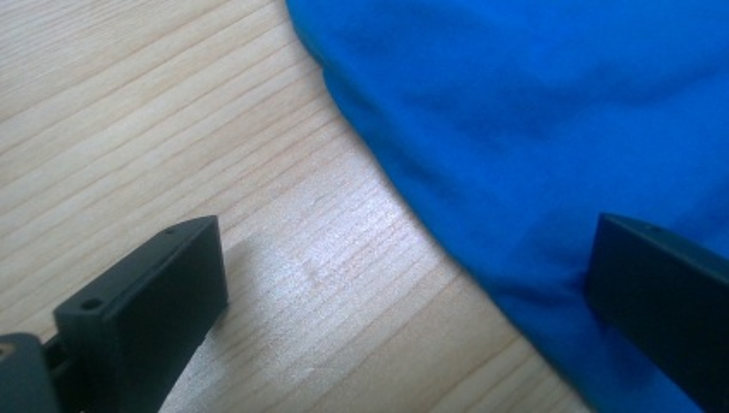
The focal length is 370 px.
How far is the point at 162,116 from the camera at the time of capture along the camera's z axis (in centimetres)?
11.6

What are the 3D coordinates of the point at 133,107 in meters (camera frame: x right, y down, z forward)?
(-0.073, -0.031, 0.117)

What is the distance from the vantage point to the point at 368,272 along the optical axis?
9.9cm

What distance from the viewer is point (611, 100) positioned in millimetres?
113

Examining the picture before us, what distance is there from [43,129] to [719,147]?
0.628 ft

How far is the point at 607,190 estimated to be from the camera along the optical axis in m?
0.092

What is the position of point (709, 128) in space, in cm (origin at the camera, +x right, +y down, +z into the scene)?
(9.4, -2.1, 10.1)

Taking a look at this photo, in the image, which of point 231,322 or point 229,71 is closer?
point 231,322

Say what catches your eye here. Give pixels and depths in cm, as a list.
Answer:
- blue cloth [535, 112]: 11.0 cm

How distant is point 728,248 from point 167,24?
0.574ft

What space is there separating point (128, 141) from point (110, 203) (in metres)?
0.020

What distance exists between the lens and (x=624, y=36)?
0.120 m

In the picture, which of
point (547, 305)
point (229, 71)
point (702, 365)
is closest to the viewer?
point (702, 365)

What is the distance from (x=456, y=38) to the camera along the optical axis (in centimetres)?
11.7

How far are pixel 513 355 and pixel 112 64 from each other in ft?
0.493

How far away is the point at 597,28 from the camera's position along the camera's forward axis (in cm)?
12.3

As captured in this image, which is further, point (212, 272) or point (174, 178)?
point (174, 178)

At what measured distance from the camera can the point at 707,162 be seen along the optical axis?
94 mm
